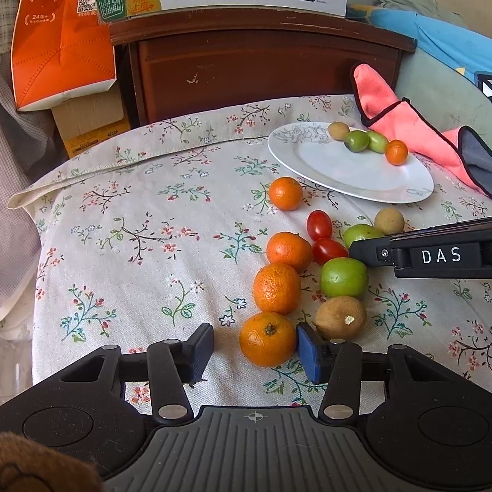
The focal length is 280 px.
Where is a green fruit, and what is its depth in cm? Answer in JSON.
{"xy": [343, 278], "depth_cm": 16.9}
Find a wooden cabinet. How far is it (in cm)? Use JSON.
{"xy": [256, 64], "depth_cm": 31.3}
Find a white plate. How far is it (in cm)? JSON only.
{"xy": [351, 170], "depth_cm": 29.4}
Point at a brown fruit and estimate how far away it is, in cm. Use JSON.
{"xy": [340, 317], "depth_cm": 15.2}
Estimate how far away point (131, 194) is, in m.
0.26
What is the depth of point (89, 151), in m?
0.28
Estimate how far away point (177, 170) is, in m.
0.29
